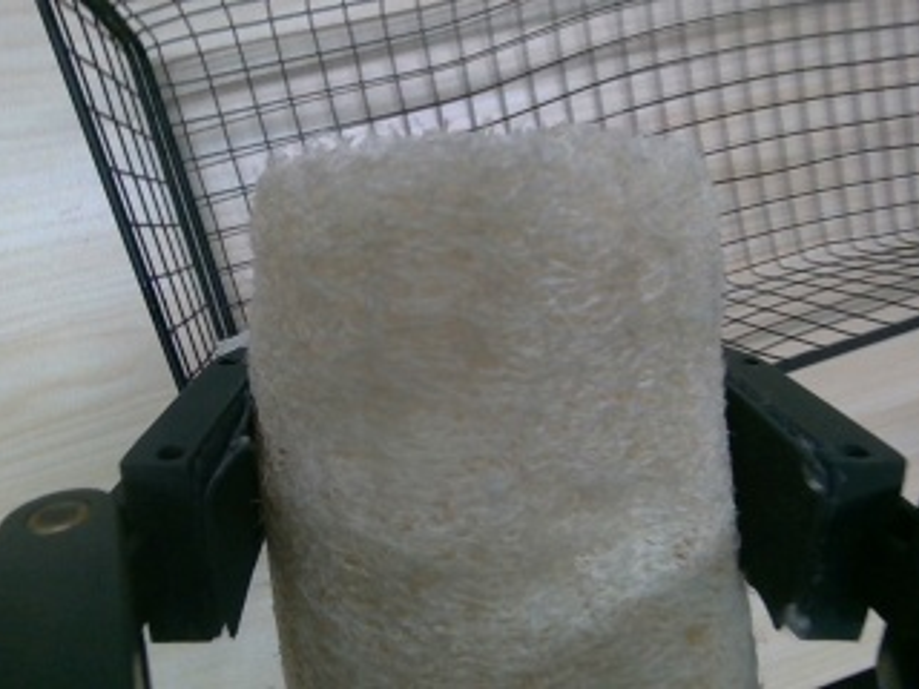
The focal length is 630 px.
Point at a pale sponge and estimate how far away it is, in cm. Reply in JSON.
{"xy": [486, 354], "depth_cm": 6.5}
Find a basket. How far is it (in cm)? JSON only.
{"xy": [842, 101], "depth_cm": 26.6}
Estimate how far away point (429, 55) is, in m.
0.230
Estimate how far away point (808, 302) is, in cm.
27.9
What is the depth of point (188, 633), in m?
0.071
